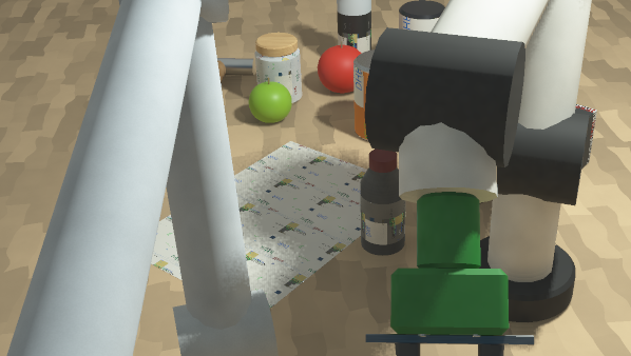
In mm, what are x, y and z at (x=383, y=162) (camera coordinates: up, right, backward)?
(16, 71, -856)

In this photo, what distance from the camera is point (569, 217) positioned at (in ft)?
3.129

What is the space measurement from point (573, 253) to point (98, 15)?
1.047 meters

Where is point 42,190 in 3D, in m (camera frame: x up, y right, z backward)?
(-0.015, -0.341, -1.056)

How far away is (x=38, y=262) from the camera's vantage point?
1.248 ft

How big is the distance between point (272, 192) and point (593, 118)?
0.412m

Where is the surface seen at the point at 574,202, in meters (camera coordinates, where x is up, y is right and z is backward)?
(-0.023, 0.236, -0.738)

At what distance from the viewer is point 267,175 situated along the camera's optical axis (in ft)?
3.486

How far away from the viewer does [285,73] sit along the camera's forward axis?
1193 mm

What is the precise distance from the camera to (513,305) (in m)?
0.792

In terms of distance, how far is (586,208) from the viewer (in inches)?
38.13

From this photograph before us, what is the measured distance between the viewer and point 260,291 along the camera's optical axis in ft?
2.142

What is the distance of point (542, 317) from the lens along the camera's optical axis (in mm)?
799

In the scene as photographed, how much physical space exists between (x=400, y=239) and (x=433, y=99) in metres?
0.401

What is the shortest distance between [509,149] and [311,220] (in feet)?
1.455

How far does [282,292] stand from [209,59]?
1.158ft

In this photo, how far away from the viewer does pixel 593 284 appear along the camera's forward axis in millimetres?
848
